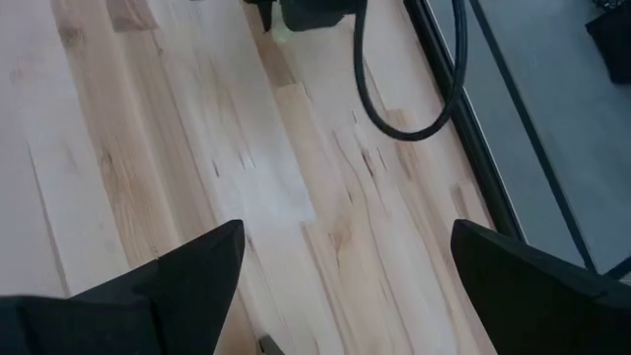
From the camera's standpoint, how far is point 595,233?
1.817 meters

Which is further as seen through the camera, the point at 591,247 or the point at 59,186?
the point at 591,247

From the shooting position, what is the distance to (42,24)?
0.937ft

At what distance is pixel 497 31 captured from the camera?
191.3 centimetres

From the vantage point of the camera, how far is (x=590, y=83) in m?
2.110

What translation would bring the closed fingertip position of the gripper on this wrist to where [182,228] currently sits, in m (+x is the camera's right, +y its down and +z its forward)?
(-0.136, 0.026, 0.181)

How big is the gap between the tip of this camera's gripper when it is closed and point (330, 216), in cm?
23.3

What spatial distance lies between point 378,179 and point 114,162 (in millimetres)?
265

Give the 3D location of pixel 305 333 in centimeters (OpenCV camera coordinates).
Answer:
(-1.5, 14.8, 30.7)

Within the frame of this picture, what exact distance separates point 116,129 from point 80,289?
0.138 m

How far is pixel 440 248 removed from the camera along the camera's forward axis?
0.379 m

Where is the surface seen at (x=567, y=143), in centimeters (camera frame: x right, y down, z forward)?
(148.1, -21.4, 190.6)

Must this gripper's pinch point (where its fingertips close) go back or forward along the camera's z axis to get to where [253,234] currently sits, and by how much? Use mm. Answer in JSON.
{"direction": "forward", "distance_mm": 201}

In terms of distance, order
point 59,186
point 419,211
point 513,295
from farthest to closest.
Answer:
point 419,211 → point 59,186 → point 513,295

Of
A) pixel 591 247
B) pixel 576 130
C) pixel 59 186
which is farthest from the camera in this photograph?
pixel 576 130

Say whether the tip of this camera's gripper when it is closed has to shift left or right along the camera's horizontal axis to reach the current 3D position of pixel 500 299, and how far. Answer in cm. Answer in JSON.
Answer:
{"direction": "right", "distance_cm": 3.6}

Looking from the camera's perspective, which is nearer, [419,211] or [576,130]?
[419,211]

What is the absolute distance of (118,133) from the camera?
288 mm

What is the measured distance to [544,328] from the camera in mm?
68

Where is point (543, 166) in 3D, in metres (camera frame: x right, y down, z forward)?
(1.258, -0.073, 1.795)

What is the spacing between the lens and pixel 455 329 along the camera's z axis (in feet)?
1.191

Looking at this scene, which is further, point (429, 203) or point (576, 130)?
point (576, 130)

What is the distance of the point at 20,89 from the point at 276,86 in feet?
0.736

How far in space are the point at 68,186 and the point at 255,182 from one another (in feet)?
0.516

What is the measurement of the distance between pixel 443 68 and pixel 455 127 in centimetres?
8.0

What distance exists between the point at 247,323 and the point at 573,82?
2.562 meters

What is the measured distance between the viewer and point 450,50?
42.9cm
